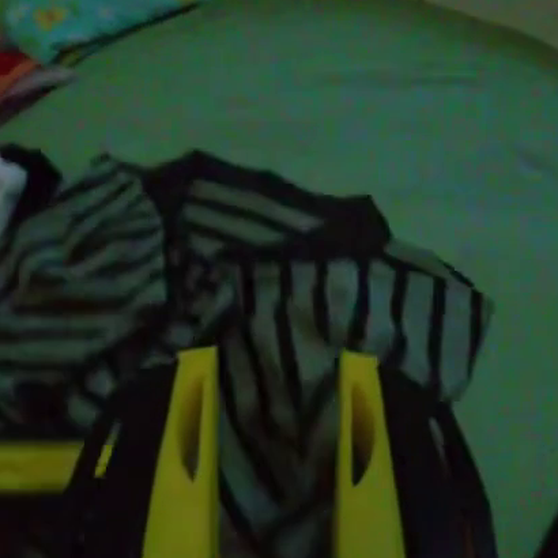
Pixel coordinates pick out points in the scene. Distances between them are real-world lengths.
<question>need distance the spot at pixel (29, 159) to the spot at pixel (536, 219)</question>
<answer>0.671 m.</answer>
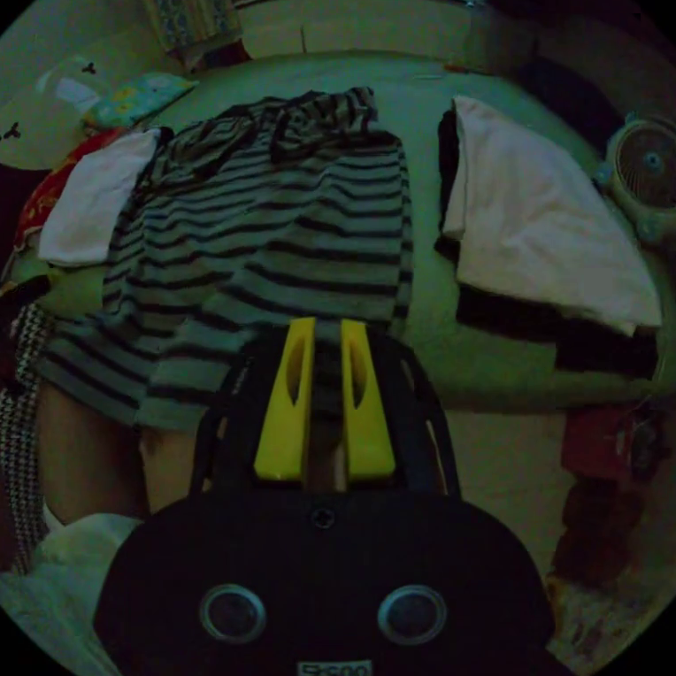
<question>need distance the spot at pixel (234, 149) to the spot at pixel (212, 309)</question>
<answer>0.431 m.</answer>
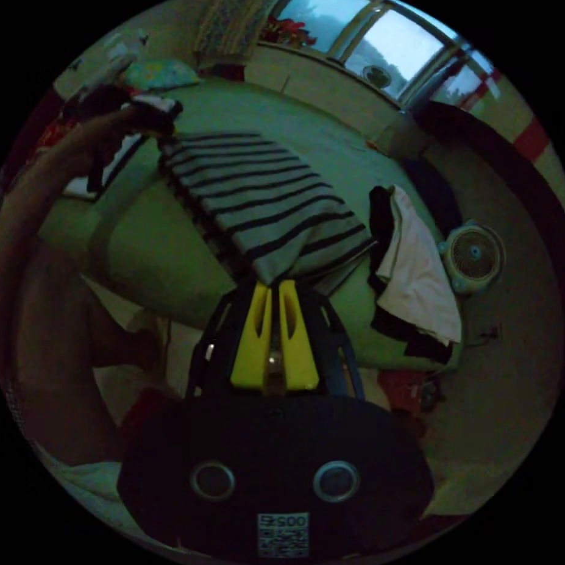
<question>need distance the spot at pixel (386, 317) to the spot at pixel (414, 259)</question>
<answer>0.147 m.</answer>
